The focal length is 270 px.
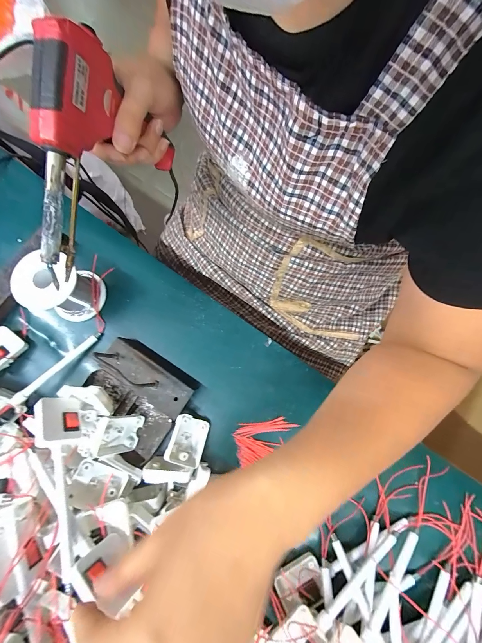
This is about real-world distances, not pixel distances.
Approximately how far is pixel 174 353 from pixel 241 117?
0.251 meters

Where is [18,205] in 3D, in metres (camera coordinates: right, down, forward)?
(-0.313, -0.163, 0.378)

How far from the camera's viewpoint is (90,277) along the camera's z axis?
32.7 centimetres

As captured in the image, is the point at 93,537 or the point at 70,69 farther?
the point at 93,537

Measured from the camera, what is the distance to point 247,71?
188mm

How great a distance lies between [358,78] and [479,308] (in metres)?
0.162

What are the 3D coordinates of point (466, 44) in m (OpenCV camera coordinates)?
(0.100, -0.123, 0.119)

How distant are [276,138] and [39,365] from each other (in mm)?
358

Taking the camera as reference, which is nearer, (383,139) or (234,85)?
(383,139)

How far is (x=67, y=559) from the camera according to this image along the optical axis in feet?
0.671

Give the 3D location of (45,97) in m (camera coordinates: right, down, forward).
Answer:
(-0.137, -0.157, 0.188)

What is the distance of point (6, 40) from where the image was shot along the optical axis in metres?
0.593

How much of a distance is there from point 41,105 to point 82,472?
308 millimetres

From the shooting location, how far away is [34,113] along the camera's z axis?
19.0cm

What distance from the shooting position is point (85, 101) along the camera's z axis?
0.207 meters

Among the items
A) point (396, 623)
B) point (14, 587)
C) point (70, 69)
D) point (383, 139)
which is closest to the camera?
point (383, 139)

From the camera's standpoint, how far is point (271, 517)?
15.9 centimetres

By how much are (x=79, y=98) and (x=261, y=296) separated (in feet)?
0.956

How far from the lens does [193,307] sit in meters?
0.338

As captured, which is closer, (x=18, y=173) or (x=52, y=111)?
(x=52, y=111)

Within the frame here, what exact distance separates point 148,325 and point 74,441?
0.143 meters

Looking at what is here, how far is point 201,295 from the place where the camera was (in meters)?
0.339

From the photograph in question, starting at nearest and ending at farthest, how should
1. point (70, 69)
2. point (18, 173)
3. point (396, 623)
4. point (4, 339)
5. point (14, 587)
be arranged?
point (70, 69), point (14, 587), point (396, 623), point (4, 339), point (18, 173)
